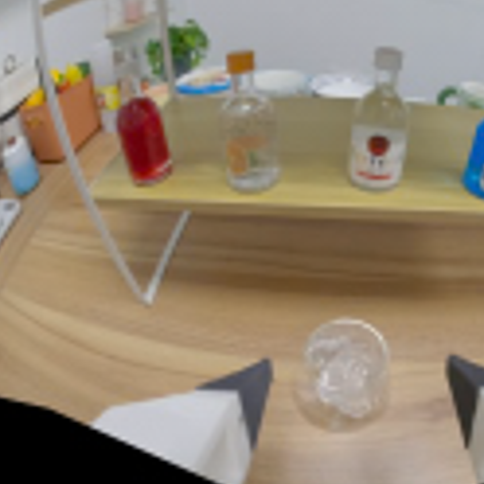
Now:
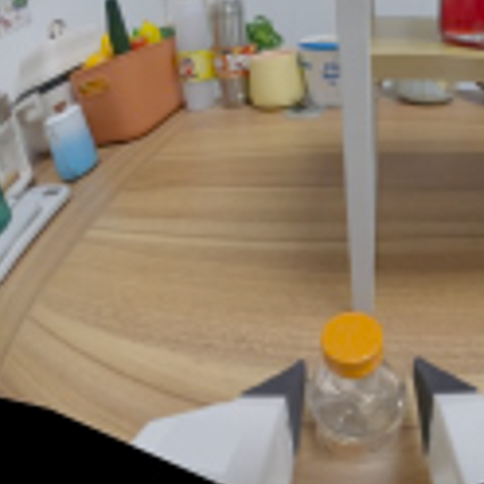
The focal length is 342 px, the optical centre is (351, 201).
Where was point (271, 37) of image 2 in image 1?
[198, 40]
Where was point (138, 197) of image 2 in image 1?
[60, 214]
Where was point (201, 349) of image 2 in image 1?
[77, 313]
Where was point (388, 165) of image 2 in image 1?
hidden
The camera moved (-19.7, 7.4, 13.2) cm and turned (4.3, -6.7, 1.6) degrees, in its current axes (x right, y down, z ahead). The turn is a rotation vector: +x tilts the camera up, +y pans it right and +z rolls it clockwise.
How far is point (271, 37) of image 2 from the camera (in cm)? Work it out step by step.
Match in image 1: (198, 40)
Lens distortion: too large to triangulate
Depth ~ 118.6 cm
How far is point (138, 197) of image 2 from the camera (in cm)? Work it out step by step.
Match in image 1: (60, 214)
Lens distortion: too large to triangulate
Depth ~ 34.4 cm
